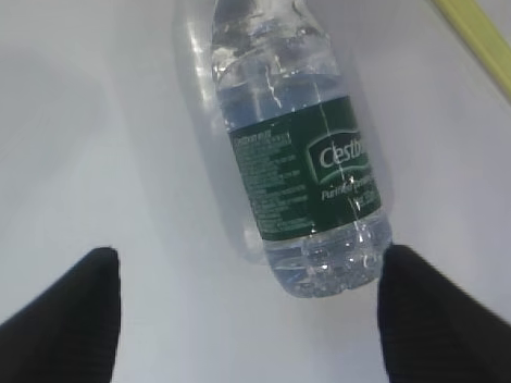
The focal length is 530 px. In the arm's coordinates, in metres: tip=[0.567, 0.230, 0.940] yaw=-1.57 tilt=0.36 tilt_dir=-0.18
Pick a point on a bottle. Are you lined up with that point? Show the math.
Bottle: at (322, 223)
Where the gripper would land: (223, 199)
Error right in the image: about 0.040 m
Error up in the image: about -0.003 m
Image right, in the arm's axes = (cos(yaw), sin(yaw)) = (cos(-1.57), sin(-1.57)) = (0.001, -1.000)
Image up, in the arm's axes = (-sin(yaw), cos(yaw)) = (1.000, 0.001)
Move = error right * image right + error up * image up = 0.040 * (0.001, -1.000) + (-0.003) * (1.000, 0.001) = (-0.003, -0.040) m
Goal = tip + move = (0.567, 0.230) + (-0.003, -0.040) = (0.564, 0.190) m
Distance to move = sqrt((-0.003)^2 + (-0.040)^2) = 0.040 m
Lined up (within 0.02 m)? 0.040 >= 0.02, so no
